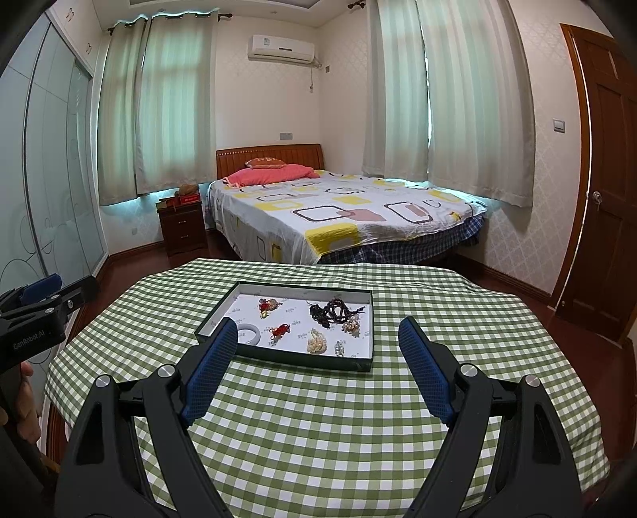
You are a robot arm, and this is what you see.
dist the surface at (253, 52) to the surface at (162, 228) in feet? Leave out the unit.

7.3

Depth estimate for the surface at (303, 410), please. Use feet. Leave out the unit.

1.0

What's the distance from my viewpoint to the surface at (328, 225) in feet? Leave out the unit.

3.0

